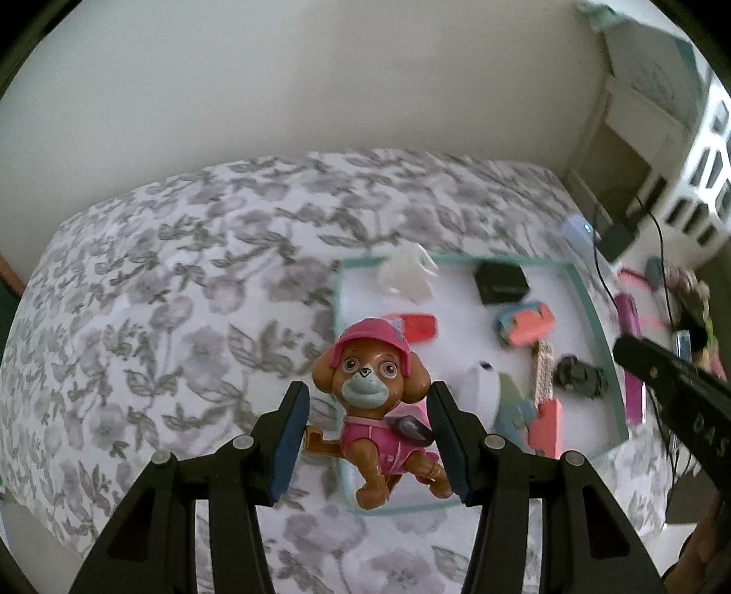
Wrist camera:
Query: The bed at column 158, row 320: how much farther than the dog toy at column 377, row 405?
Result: 178 millimeters
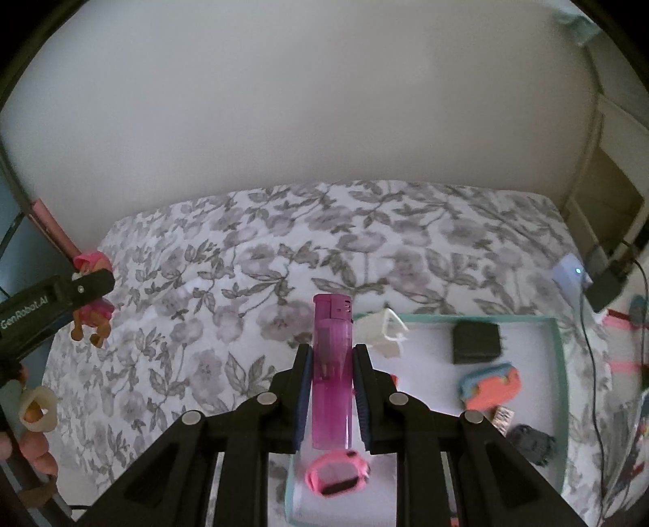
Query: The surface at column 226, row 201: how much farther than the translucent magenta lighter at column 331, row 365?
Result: 374 millimeters
